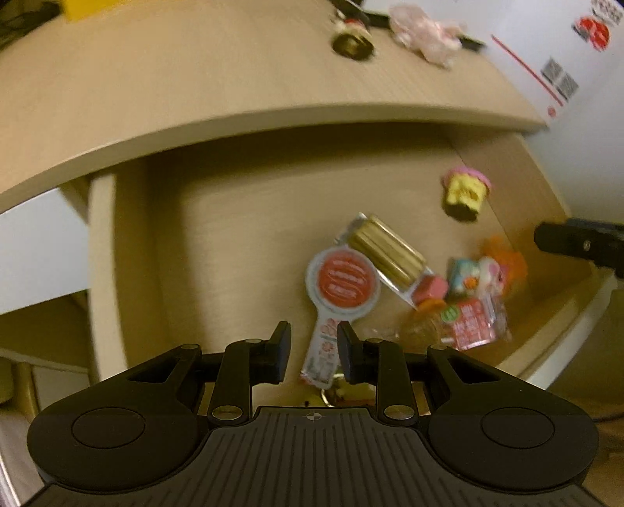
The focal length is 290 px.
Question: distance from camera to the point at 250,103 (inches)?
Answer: ~6.4 in

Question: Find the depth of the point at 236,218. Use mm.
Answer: ~261 mm

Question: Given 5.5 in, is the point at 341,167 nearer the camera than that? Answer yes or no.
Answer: no

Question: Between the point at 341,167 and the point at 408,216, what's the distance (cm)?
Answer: ~8.8 cm

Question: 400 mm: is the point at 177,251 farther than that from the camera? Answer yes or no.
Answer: no

